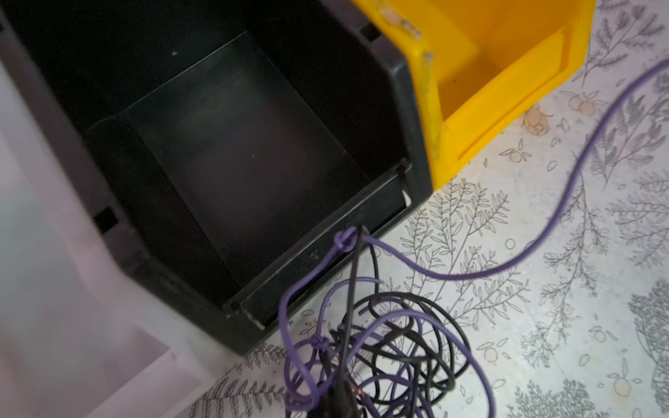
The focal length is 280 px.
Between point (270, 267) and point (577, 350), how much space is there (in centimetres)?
16.9

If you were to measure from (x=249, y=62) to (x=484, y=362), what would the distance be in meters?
0.224

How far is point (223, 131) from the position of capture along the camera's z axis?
0.183 meters

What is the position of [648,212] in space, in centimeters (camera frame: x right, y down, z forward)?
(18.9, 0.2, 16.8)

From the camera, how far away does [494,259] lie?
161 mm

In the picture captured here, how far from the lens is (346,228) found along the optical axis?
0.415 feet

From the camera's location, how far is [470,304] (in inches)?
6.07

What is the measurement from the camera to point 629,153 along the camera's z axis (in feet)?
0.585

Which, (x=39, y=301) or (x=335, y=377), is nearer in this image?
(x=335, y=377)

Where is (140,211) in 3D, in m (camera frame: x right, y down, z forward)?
(-0.073, 0.001, 0.107)

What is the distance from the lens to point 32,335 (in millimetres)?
151

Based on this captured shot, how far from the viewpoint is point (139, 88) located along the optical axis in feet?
0.610

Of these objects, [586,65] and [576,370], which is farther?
[586,65]

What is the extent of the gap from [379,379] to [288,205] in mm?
102

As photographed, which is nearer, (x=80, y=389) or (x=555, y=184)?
(x=80, y=389)

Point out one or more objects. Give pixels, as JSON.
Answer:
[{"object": "purple cable", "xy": [571, 188]}]

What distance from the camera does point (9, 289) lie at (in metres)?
0.158

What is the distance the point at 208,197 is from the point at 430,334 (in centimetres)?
14.8
